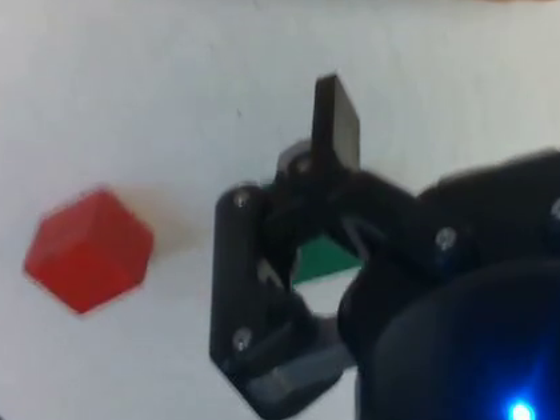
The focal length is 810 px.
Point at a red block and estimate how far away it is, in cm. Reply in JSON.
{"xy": [90, 254], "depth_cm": 46.5}
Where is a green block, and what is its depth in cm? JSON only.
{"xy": [323, 258], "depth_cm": 47.7}
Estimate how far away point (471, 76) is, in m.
0.465
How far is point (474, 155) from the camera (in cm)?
50.0
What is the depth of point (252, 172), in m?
0.500
